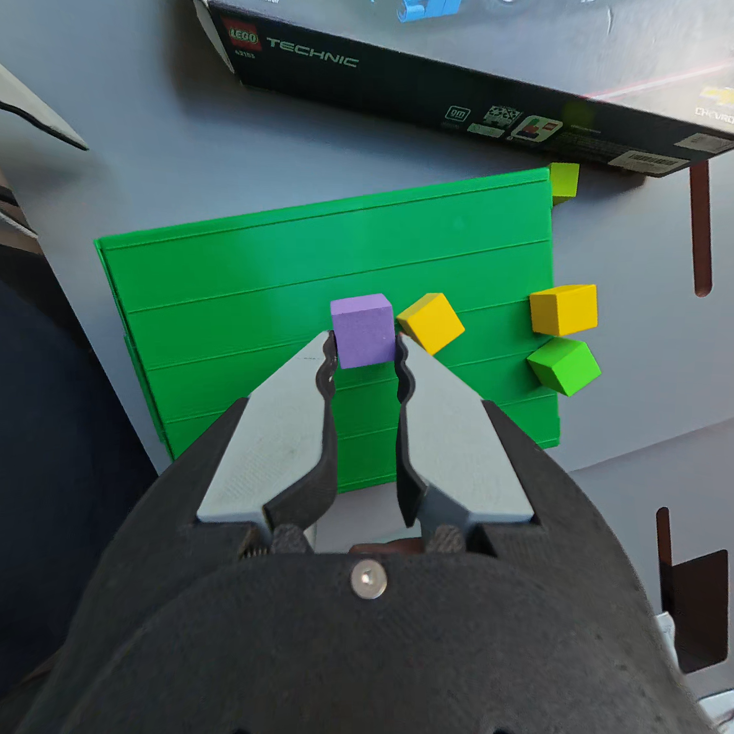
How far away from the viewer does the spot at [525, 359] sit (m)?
0.209 m
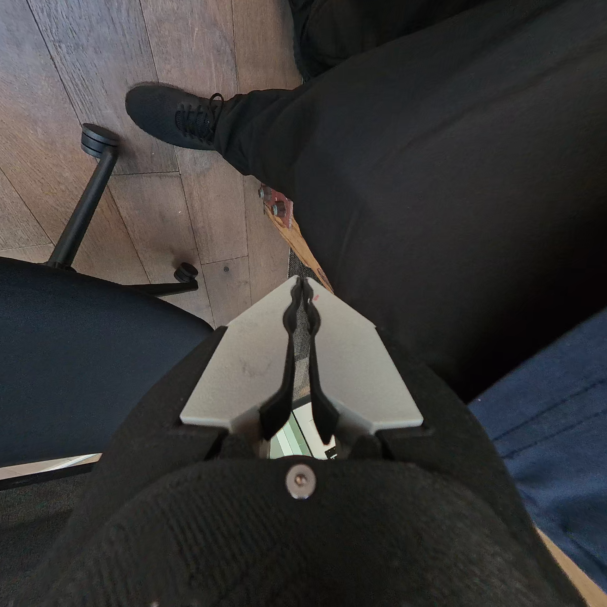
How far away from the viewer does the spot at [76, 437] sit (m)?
0.466 m
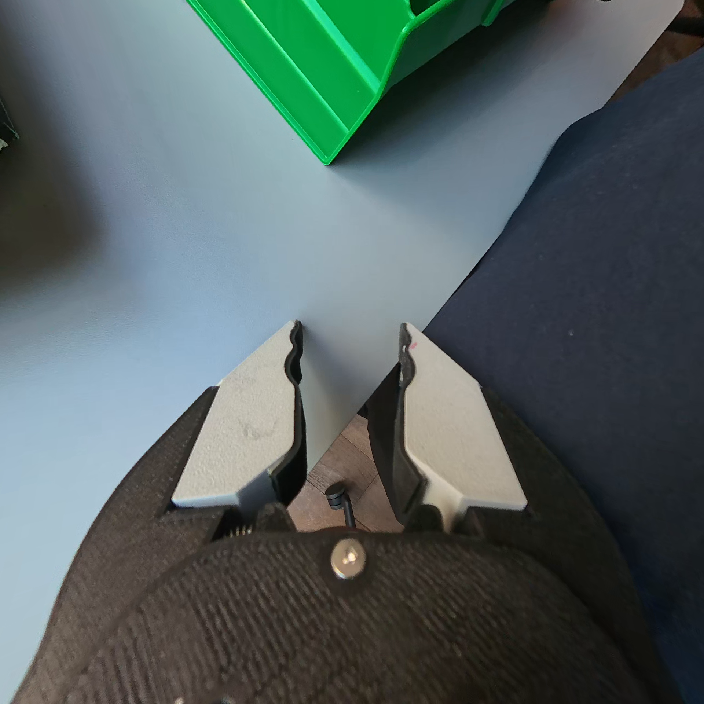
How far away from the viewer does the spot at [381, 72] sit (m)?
0.112 m
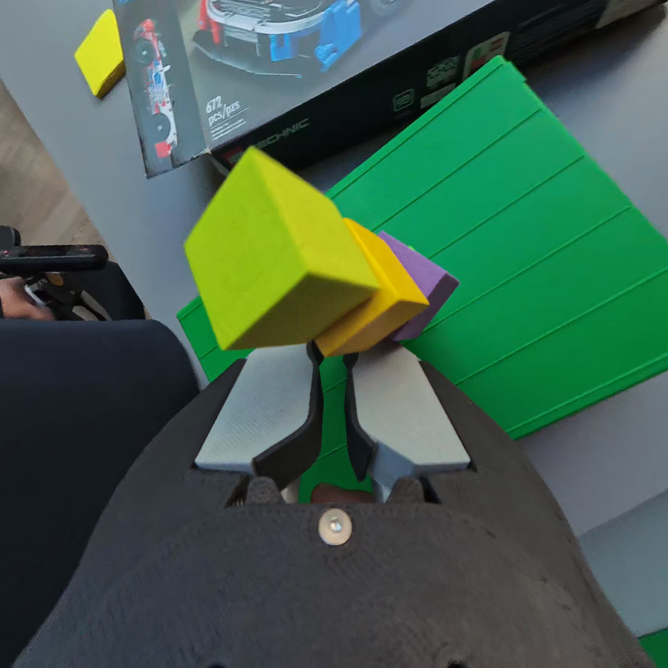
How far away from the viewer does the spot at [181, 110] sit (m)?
0.256 m
